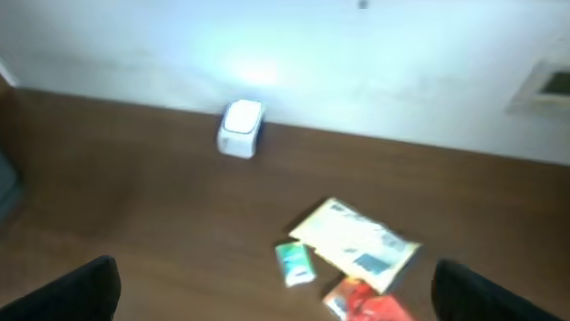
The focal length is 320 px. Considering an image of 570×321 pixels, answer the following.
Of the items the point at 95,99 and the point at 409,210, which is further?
the point at 95,99

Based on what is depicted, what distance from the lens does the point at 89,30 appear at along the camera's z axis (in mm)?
786

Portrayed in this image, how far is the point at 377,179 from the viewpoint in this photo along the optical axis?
75.4 centimetres

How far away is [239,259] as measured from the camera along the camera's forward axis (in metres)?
0.630

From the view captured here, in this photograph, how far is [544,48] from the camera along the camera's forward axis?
586 mm

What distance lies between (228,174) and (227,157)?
57 mm

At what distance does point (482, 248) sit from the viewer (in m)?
0.642

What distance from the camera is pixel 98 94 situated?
95.8cm

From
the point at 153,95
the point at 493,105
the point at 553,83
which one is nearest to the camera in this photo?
the point at 553,83

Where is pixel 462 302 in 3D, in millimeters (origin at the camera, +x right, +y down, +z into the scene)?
(44, 35, 82)

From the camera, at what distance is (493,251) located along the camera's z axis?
2.091 feet

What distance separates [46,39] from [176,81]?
37.6 centimetres

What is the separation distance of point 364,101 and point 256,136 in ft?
0.882

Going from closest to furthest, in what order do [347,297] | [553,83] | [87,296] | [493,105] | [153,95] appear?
[87,296]
[347,297]
[553,83]
[493,105]
[153,95]

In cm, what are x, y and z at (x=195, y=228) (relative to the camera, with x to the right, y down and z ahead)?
(-18.8, 14.3, 67.5)

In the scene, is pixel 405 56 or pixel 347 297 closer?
pixel 347 297

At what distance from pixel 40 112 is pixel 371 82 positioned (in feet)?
3.113

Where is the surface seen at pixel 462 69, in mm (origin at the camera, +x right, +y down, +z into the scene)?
(355, -182, 651)

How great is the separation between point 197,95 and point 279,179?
0.336m

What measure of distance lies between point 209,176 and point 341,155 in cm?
32.5

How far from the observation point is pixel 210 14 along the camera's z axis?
679 millimetres

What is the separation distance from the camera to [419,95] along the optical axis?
2.355 ft

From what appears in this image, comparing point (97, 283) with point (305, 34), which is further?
point (305, 34)
